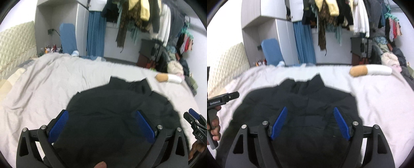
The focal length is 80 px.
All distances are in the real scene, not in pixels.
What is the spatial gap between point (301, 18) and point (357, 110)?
200.5 cm

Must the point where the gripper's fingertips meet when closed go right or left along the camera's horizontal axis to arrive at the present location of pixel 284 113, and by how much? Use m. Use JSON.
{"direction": "left", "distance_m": 0.033}

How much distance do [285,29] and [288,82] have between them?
1346mm

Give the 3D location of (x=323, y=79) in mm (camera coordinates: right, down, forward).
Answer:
(85, -42, 496)

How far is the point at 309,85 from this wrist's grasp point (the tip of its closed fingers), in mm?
241

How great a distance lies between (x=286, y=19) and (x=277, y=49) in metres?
0.77

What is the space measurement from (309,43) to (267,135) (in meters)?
2.01

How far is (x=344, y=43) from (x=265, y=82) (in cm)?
198.7

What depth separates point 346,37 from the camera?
1.57 meters

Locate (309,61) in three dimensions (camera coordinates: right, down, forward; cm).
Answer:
(-1.4, -65.5, 199.3)

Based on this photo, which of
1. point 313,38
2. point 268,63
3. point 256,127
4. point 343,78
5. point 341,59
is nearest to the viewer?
point 256,127

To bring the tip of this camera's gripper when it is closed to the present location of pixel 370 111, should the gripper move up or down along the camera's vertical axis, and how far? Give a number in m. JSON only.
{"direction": "down", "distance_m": 0.070}

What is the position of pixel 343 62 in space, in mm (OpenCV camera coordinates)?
(951, -670, 2012)

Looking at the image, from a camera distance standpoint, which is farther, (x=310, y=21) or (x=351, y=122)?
(x=310, y=21)

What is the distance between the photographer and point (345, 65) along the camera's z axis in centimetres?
200.9

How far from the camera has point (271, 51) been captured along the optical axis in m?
0.93

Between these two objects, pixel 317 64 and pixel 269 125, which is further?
pixel 317 64

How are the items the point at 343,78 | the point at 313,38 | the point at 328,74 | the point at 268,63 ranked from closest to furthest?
the point at 343,78, the point at 328,74, the point at 268,63, the point at 313,38

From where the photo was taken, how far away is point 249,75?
0.62 meters

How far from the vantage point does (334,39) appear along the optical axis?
1652 millimetres

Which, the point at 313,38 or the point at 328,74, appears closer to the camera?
the point at 328,74

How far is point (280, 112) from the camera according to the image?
0.291 feet

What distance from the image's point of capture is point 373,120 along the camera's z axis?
21.6 cm

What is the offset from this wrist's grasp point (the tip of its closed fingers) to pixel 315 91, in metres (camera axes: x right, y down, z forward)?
(0.023, -0.017, 0.211)

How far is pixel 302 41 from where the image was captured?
170.5 cm

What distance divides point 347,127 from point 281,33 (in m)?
1.51

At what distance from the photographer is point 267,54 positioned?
34.32 inches
